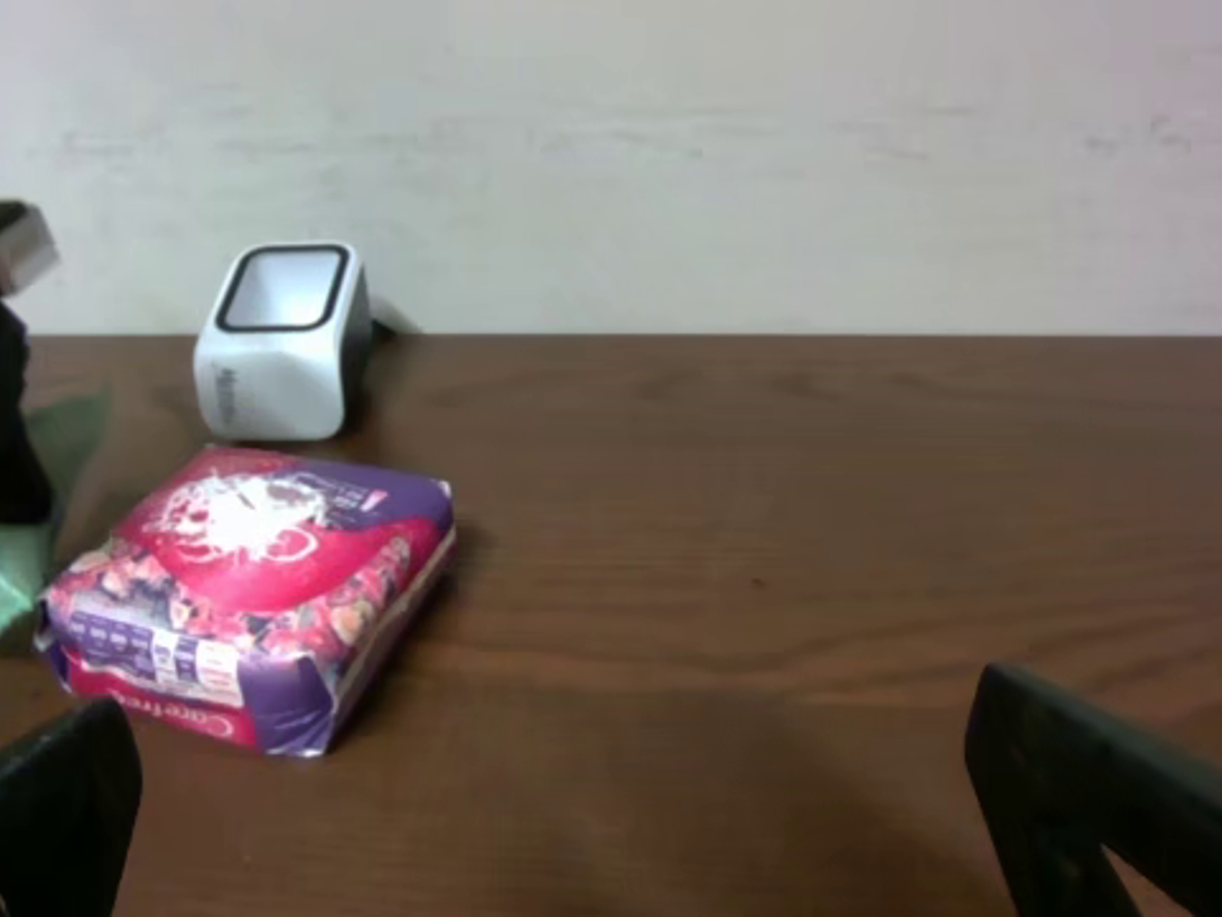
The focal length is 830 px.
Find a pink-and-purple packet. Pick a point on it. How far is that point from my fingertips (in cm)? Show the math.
Where the fingertips would meet: pixel (530, 758), depth ≈ 9.5 cm
Pink-and-purple packet: pixel (225, 620), depth ≈ 28.2 cm
Forward = object depth - fingertip depth = 28.2 - 9.5 = 18.7 cm
Right of the fingertips ≈ -10.5 cm
Down from the fingertips ≈ 2.2 cm
Distance = √(forward² + right² + down²) = √(18.7² + (-10.5)² + 2.2²) = 21.6 cm
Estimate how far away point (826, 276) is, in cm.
56.5
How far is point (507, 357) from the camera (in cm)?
58.1
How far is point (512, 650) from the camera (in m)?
0.34
